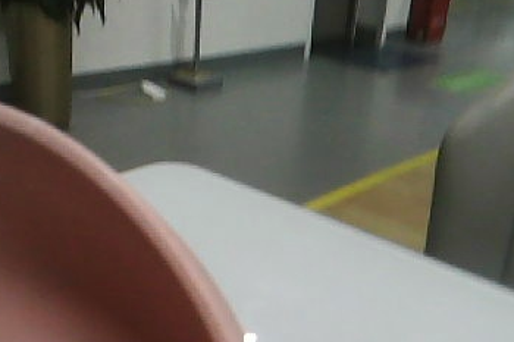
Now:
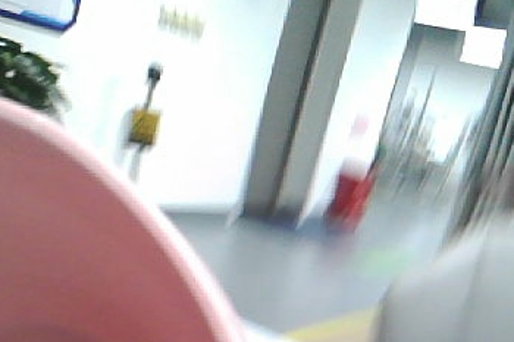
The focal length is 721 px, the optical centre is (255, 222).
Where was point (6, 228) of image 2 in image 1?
out of view
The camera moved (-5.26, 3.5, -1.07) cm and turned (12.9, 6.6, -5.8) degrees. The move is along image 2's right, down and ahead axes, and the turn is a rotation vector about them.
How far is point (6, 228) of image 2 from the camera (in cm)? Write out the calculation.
In image 1: out of view, so can't triangulate
Estimated depth ≈ 14.1 cm
